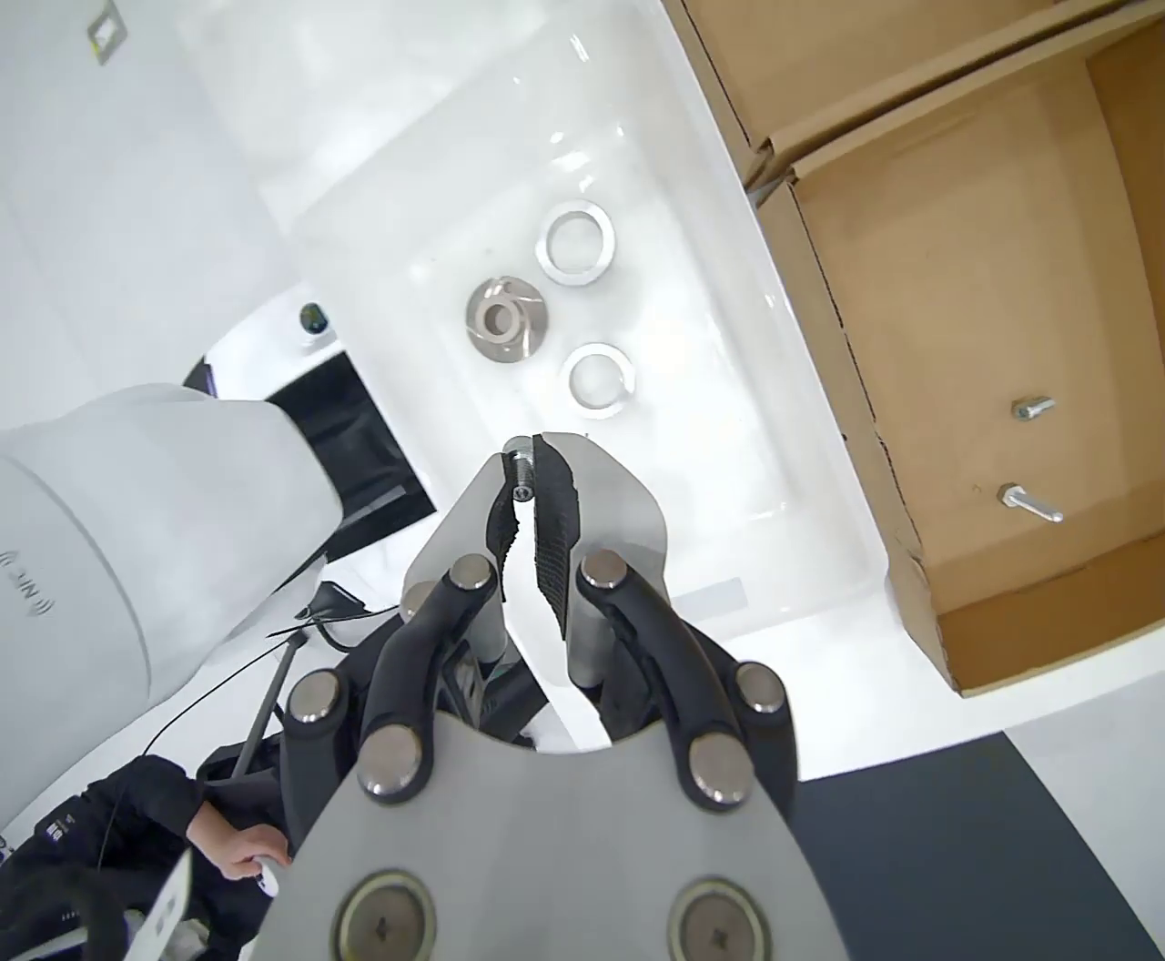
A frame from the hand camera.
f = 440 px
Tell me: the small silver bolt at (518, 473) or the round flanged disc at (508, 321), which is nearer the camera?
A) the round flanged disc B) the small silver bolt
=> B)
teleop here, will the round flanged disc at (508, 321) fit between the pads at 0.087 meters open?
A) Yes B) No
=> A)
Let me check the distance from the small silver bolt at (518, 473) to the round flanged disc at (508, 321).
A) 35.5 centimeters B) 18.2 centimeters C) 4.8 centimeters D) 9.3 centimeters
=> B)
